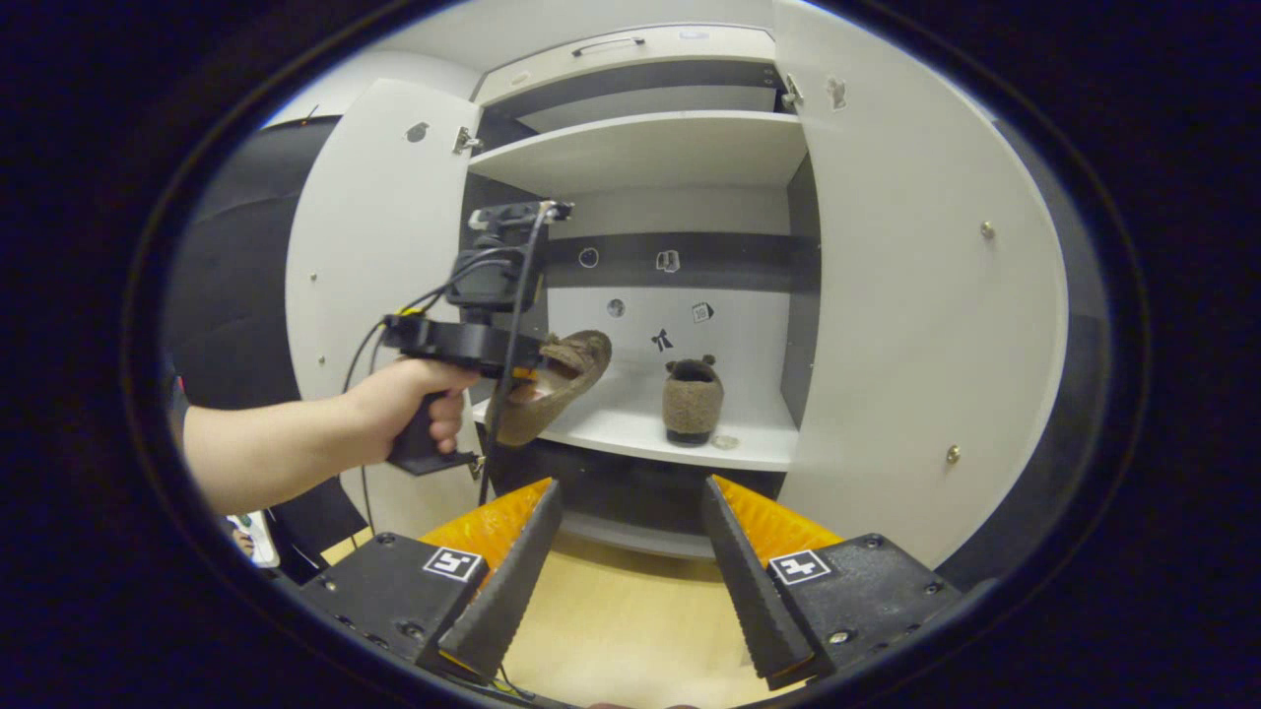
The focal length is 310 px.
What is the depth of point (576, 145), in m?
0.327
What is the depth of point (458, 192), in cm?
35.2
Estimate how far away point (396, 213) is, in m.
0.265
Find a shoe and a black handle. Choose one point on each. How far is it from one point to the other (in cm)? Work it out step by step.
Shoe: at (694, 385), depth ≈ 33.7 cm
Black handle: at (414, 454), depth ≈ 16.2 cm
Gap across the image ≈ 21.4 cm
Depth gap = 33.7 - 16.2 = 17.5 cm
Distance = sqrt(gap across the image^2 + depth gap^2) = sqrt(21.4^2 + 17.5^2) = 27.6 cm
